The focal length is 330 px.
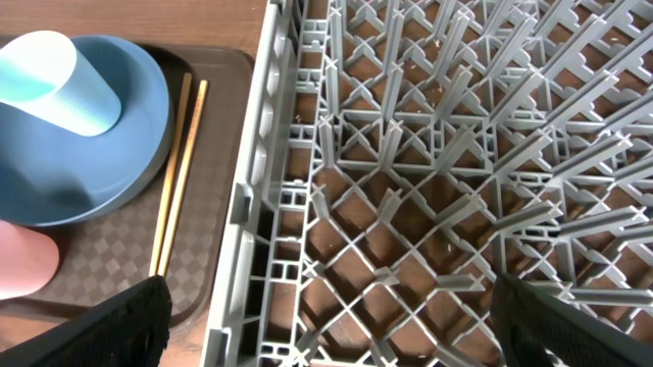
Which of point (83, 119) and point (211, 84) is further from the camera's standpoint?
point (211, 84)

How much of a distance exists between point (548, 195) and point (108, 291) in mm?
418

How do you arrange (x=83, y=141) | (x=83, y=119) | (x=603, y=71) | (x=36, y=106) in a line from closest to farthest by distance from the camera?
(x=603, y=71) < (x=36, y=106) < (x=83, y=119) < (x=83, y=141)

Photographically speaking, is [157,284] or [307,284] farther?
[307,284]

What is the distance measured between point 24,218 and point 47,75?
0.14 meters

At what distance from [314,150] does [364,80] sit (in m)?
0.10

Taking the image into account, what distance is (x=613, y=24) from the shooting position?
354mm

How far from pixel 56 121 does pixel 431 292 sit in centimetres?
37.2

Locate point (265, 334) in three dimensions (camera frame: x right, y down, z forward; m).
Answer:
(-0.050, 0.133, 0.286)

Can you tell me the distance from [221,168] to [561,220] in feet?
1.06

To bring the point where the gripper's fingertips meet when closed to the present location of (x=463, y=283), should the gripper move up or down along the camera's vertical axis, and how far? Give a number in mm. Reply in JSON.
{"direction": "down", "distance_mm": 40}

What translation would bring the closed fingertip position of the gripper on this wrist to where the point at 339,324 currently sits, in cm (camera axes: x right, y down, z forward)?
(1.4, 8.9, 19.2)

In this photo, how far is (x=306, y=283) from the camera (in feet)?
0.95

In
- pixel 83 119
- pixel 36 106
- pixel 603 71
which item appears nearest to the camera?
pixel 603 71

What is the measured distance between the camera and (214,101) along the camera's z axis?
363 millimetres

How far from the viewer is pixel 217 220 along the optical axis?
32.2 centimetres

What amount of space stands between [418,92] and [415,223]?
0.13 metres

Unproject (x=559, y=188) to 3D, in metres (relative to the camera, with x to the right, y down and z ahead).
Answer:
(0.216, 0.006, 0.299)

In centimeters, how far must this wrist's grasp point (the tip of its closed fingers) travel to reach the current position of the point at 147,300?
4.6

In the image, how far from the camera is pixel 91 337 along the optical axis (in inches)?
2.55

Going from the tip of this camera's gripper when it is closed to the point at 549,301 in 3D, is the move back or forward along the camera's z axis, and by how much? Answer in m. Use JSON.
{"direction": "back", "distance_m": 0.020}

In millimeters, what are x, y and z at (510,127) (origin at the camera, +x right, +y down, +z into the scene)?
(186, -54, 327)

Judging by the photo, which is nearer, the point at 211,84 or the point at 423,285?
the point at 423,285

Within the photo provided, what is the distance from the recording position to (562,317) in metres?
0.07

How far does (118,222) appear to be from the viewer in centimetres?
32.7

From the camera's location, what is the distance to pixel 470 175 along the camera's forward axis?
311mm

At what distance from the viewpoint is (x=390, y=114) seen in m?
0.32
